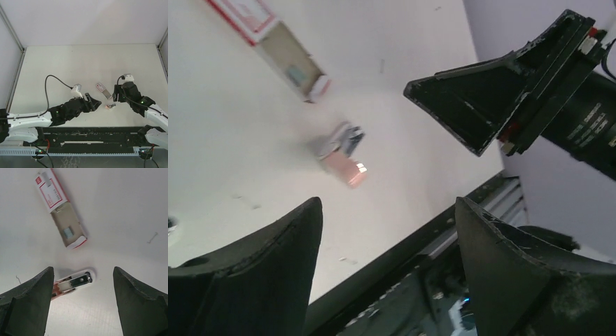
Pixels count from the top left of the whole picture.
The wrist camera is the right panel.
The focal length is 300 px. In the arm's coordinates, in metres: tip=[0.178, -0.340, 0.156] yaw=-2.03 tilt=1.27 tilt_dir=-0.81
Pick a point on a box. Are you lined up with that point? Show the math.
Box: at (276, 38)
Going straight down, the gripper lands at: (256, 219)
Offset right in the picture ≈ -0.004 m
Offset up in the picture ≈ 0.160 m
Picture right, in the arm's axes = (cos(yaw), sin(yaw)) = (cos(-2.03), sin(-2.03)) = (-0.443, -0.896)
Picture up, in the arm's axes = (-sin(yaw), cos(yaw)) = (0.896, -0.443)
Move = offset right · picture right + offset up · picture up = -0.004 · (-0.443, -0.896) + 0.160 · (0.896, -0.443) = (0.145, -0.067) m
Target = tip + move = (0.178, -0.340) + (0.145, -0.067) = (0.323, -0.407) m
Length of the move = √(0.145² + (-0.067)²) = 0.160 m
Lined up (within 0.02 m)? 0.160 ≥ 0.02, so no
